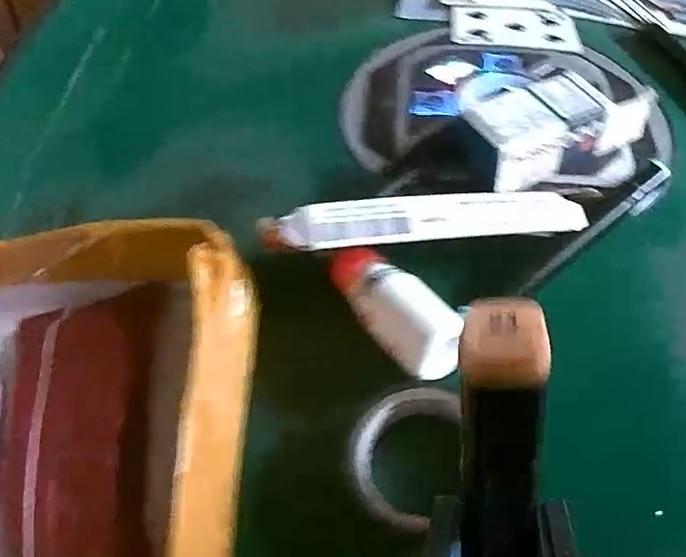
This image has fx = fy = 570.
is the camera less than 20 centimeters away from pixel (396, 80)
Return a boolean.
false
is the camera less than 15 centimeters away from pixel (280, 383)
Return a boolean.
false
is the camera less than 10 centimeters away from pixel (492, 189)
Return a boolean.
false
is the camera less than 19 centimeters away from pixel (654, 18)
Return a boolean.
false
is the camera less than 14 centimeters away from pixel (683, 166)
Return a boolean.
false
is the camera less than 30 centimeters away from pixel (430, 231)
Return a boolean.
true
